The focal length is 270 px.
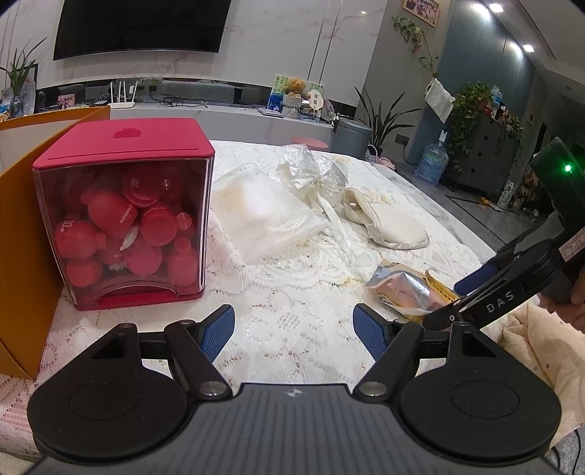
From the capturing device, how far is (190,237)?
17.3 cm

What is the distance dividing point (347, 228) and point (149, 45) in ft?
5.72

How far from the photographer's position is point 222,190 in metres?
0.33

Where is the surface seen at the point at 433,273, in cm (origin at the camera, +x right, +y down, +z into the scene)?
(18.1, 3.6, 32.2)

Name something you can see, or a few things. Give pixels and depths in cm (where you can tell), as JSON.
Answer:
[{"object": "clear plastic bag", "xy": [267, 215]}, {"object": "red dispenser box", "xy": [124, 215], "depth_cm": 14.6}, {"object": "lace tablecloth", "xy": [285, 292]}, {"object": "cream slipper", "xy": [391, 223]}]

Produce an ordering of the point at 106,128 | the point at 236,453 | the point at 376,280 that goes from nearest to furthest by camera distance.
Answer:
the point at 236,453 < the point at 106,128 < the point at 376,280

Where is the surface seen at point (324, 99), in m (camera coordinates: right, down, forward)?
(0.242, -1.126, 1.890)

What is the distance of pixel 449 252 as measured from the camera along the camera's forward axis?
0.38m

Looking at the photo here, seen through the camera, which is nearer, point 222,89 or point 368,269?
point 368,269

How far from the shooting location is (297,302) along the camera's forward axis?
0.23 metres

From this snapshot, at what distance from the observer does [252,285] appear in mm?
233

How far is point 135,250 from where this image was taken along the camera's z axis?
162 millimetres

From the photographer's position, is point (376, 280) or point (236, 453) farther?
point (376, 280)

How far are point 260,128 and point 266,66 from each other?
498 mm

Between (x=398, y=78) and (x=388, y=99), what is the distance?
0.24m

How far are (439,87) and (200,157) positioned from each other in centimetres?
276.8

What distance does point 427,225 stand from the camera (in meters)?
0.45

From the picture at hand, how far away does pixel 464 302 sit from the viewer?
0.18m
